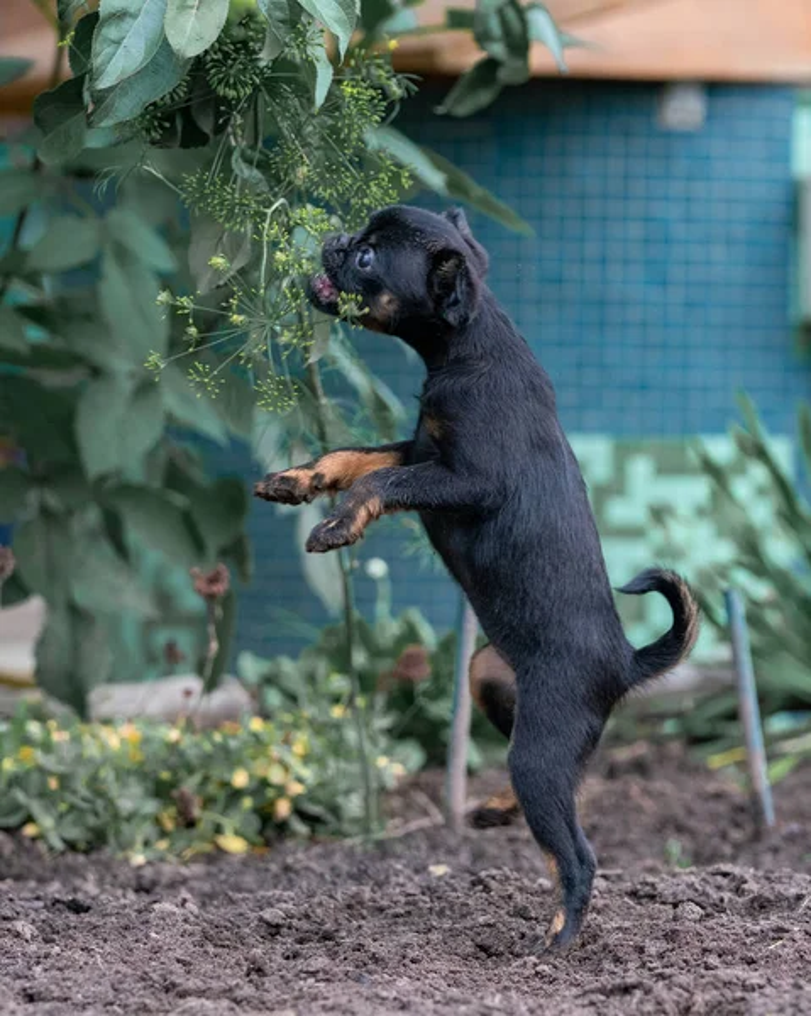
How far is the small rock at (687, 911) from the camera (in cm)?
317.8
